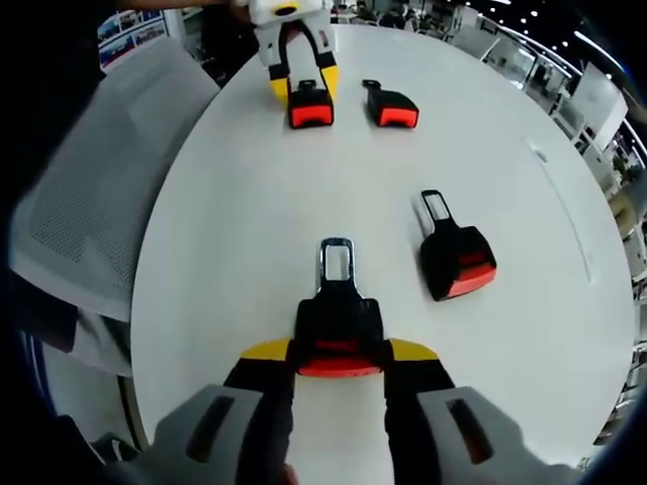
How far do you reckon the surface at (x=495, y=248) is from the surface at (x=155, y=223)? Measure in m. 0.338 meters
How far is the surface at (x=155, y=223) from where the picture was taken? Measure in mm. 170 millimeters
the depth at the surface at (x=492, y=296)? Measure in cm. 13.6 centimeters
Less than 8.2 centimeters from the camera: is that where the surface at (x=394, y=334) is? no
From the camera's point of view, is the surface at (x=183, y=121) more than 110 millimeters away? yes
